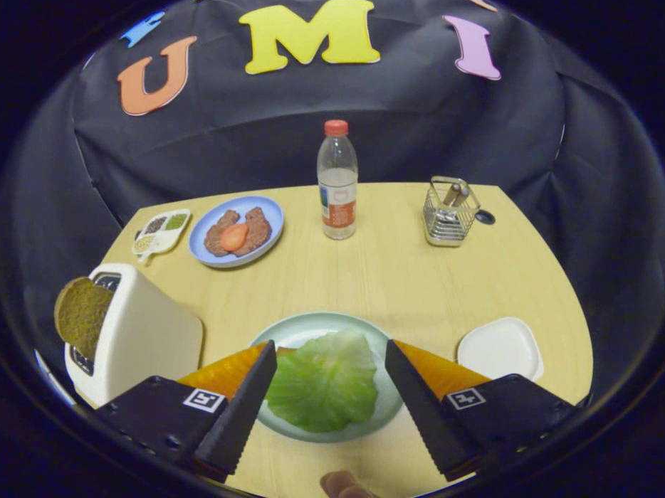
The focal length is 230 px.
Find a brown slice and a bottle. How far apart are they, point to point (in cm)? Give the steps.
Brown slice: at (230, 218), depth ≈ 46.5 cm
Bottle: at (337, 162), depth ≈ 30.8 cm
Difference across the image ≈ 24.2 cm
Depth difference = 46.5 − 30.8 = 15.7 cm
Straight-line distance = √(difference across the image² + depth difference²) = √(24.2² + 15.7²) = 28.8 cm
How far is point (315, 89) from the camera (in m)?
0.47
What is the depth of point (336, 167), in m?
0.31
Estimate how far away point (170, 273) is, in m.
0.38
